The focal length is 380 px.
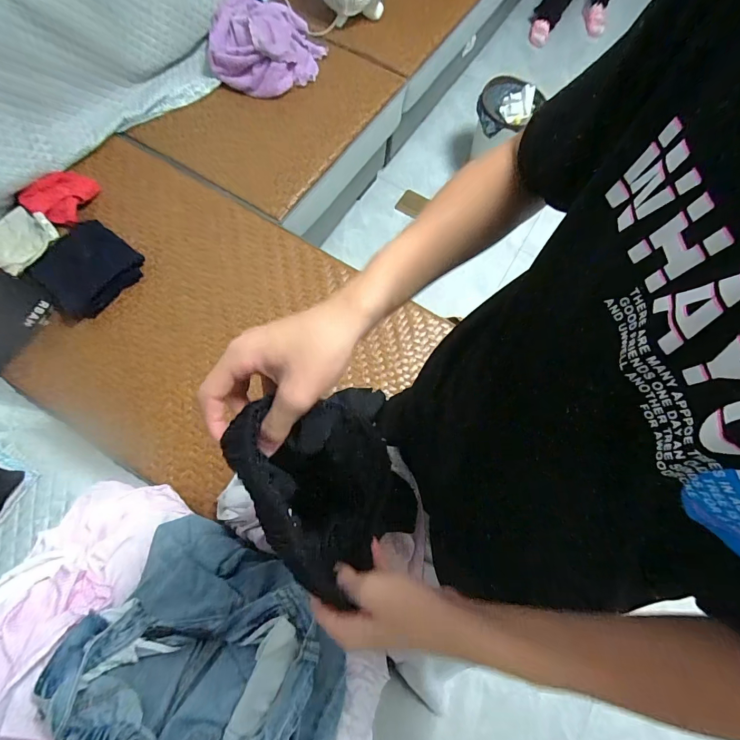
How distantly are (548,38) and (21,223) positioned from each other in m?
2.54

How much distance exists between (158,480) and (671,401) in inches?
35.24

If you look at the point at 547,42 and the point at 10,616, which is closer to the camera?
the point at 10,616

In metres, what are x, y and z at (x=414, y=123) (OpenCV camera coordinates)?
(0.185, -1.026, 1.615)

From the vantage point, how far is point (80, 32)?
98.2 cm

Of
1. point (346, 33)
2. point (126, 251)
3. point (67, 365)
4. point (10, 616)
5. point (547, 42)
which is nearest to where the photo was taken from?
point (10, 616)

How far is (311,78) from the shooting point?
3.973ft

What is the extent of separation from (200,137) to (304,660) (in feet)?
4.29

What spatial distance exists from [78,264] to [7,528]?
63.8 centimetres

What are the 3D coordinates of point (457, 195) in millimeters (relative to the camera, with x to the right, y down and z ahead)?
(73, -144, 318)

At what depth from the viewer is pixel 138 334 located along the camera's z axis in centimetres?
93.1

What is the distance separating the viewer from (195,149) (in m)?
1.12

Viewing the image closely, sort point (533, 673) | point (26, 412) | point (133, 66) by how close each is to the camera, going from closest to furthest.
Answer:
point (533, 673) → point (26, 412) → point (133, 66)

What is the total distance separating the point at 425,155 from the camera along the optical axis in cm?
170.0

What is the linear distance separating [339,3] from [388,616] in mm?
1703

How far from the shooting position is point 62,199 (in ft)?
3.32

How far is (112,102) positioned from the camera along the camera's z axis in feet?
3.60

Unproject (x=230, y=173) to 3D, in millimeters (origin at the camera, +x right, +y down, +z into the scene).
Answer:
(-389, -549, 1093)

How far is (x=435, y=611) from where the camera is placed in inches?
10.50

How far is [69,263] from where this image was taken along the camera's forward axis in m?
0.97

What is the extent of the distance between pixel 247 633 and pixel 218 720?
95 mm

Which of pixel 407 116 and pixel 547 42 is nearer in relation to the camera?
pixel 407 116

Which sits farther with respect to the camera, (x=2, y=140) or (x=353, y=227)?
(x=353, y=227)
